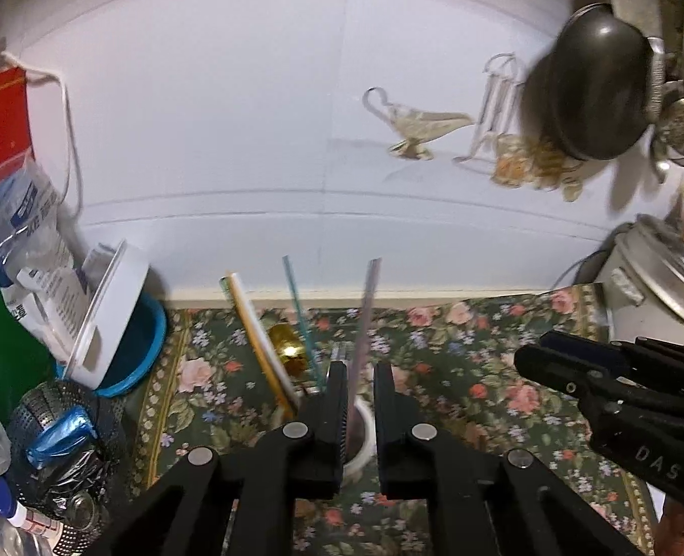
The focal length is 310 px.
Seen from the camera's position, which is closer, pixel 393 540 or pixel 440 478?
pixel 440 478

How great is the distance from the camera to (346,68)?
0.269 metres

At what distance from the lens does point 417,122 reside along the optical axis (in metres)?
0.313

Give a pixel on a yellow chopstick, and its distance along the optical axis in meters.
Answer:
(257, 341), 0.244 meters

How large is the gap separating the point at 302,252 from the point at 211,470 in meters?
0.363

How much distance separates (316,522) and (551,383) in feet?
0.894

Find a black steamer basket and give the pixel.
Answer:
(59, 453)

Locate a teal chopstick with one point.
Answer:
(300, 311)

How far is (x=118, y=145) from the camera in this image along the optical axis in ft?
0.908

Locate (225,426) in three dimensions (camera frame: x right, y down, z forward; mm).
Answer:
(-143, 175, 324)

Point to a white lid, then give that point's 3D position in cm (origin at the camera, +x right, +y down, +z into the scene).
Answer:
(120, 331), at (-22.6, 5.1, 25.4)

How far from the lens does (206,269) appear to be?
16.24 inches

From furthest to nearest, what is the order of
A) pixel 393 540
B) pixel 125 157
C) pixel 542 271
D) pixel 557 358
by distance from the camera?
pixel 542 271, pixel 125 157, pixel 393 540, pixel 557 358

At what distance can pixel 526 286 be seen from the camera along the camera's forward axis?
506mm

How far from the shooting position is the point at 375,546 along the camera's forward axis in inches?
9.03

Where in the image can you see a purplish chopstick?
[366, 321]

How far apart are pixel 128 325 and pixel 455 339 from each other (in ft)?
1.674

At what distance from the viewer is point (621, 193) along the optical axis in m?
0.381

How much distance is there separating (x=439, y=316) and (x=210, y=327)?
1.180ft

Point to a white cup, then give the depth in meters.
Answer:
(363, 450), 0.238 meters

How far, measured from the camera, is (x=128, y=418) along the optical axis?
0.969 feet

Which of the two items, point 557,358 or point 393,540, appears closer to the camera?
point 557,358

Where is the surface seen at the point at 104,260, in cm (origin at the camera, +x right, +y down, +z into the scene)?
(-27.2, -2.3, 27.9)
